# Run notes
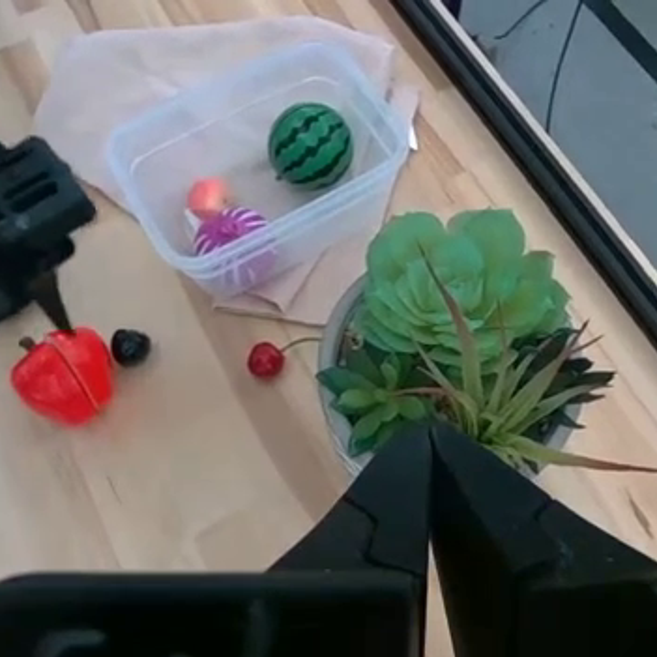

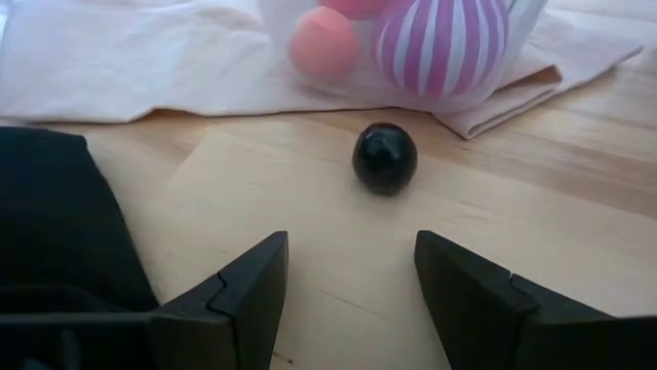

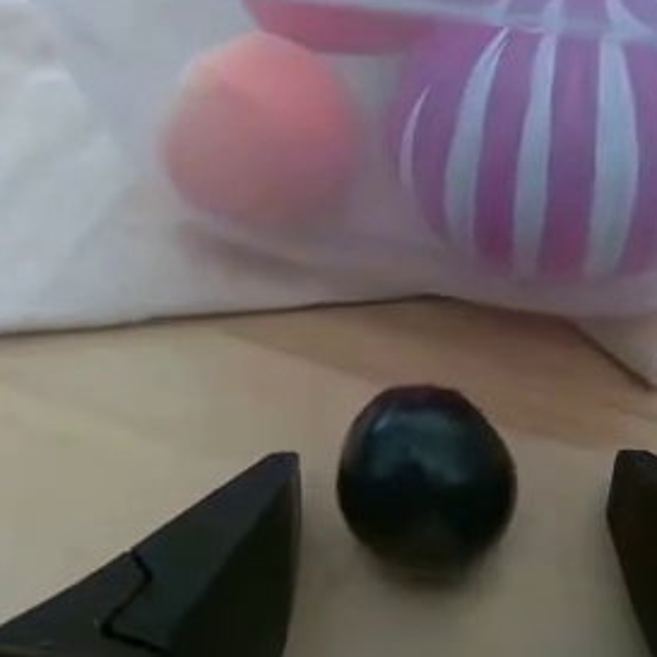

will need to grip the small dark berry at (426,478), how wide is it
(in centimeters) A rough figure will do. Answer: 2 centimetres
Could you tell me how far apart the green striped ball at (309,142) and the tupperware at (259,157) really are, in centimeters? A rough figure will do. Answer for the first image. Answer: 7 centimetres
